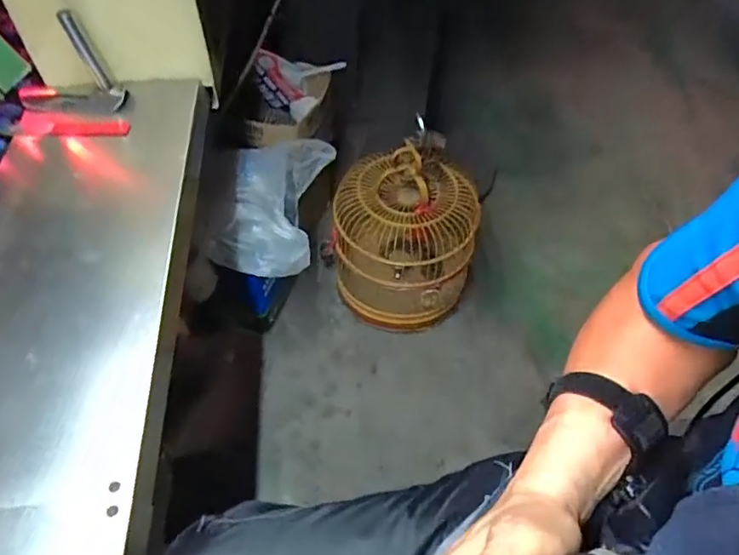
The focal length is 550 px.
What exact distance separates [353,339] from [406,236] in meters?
0.308

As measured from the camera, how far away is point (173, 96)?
2.480ft

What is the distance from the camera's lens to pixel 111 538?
0.444 metres

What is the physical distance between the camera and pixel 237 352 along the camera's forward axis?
1382 millimetres

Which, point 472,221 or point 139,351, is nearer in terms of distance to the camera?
point 139,351

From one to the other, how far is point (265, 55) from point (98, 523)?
1255 mm

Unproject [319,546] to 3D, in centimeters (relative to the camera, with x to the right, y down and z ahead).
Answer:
(-3.7, 20.0, 41.4)

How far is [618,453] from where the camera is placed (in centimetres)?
33.4

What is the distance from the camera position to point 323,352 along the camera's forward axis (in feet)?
4.738

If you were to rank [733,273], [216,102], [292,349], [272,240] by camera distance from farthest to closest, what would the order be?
[292,349]
[272,240]
[216,102]
[733,273]

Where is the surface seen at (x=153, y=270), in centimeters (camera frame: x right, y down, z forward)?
(-23.9, -0.8, 61.4)

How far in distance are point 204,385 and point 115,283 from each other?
2.579ft

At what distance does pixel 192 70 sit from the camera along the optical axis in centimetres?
82.5

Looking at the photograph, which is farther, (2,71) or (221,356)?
(221,356)

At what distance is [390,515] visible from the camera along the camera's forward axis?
0.440 metres

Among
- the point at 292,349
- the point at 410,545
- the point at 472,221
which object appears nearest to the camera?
the point at 410,545

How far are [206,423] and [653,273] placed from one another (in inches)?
45.73

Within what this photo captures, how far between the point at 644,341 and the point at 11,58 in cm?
81.7

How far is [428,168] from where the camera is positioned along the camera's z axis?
1.260 m

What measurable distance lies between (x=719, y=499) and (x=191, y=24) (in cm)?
79.1

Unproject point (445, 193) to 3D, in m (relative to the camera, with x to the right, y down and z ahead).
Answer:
(0.179, -0.197, 1.304)

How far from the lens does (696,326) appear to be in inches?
13.11

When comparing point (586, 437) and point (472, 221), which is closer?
point (586, 437)
